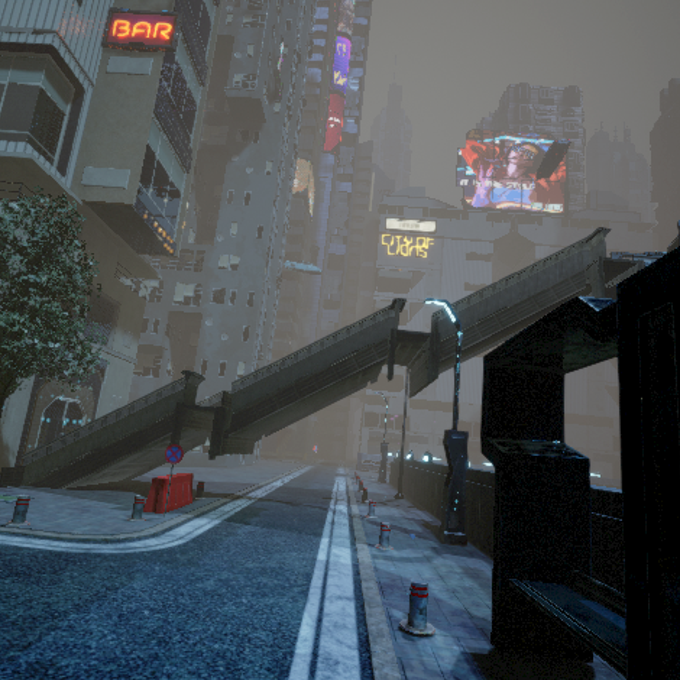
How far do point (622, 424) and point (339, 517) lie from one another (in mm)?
13540

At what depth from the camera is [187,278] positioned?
38.4m

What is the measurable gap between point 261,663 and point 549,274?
49.8 feet

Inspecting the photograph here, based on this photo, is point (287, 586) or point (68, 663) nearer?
point (68, 663)

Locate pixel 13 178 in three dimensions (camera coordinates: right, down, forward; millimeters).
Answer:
(-13634, -6699, 19126)

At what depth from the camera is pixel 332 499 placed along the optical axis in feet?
66.1

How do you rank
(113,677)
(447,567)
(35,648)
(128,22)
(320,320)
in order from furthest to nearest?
(320,320) → (128,22) → (447,567) → (35,648) → (113,677)

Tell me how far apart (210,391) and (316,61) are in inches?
2504

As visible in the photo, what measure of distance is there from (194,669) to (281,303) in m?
63.9

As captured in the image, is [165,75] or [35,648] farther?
[165,75]

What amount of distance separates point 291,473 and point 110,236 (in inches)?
833

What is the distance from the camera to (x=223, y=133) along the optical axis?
41712 mm

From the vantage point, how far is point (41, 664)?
13.5ft

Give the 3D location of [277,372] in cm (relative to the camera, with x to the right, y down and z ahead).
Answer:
(-214, 112, 1548)

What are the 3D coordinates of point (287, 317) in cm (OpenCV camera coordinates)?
(-772, -312, 6674)

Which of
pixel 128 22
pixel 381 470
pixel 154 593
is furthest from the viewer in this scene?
pixel 381 470

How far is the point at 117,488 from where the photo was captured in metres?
16.3

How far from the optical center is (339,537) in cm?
1173

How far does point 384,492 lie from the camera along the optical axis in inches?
1051

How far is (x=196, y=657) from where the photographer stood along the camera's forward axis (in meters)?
4.57

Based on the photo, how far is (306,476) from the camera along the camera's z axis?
33.4 m

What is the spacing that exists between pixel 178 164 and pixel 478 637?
89.2ft

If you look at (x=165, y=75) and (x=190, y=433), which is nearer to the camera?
(x=190, y=433)
